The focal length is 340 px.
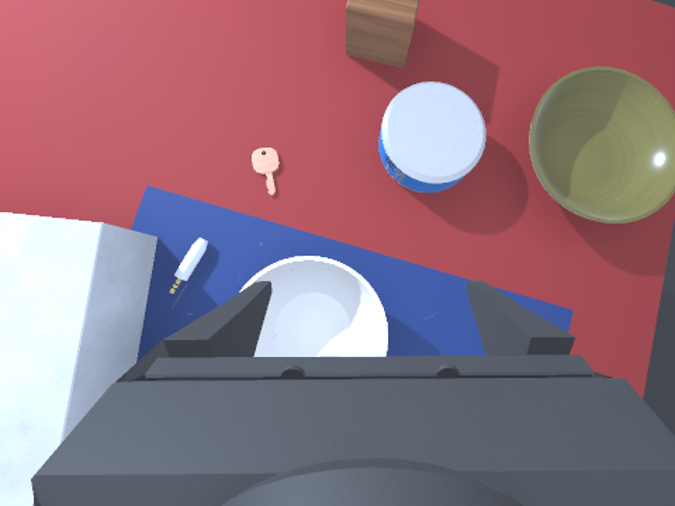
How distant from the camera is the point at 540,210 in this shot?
0.931ft

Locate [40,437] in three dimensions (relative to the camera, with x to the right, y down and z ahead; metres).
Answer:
(-0.174, 0.110, 0.219)

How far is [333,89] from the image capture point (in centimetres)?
30.1

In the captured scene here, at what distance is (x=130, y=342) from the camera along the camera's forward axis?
27.2 centimetres

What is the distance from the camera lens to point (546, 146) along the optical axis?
28.5 centimetres

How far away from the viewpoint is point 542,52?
298 mm

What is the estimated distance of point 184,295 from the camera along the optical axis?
288 millimetres

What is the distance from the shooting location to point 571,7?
0.302 meters

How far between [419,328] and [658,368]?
1012 mm

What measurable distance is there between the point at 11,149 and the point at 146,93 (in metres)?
0.116

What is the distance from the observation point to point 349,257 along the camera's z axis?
0.937 feet

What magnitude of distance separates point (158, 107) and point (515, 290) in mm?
346

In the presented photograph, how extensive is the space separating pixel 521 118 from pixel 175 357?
0.330 meters

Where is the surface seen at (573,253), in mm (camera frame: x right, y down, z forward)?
(211, 1, 279)
